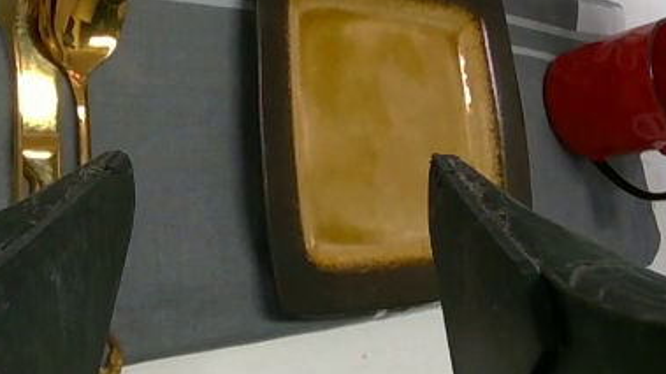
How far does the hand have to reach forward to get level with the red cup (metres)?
0.203 m

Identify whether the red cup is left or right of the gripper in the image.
right

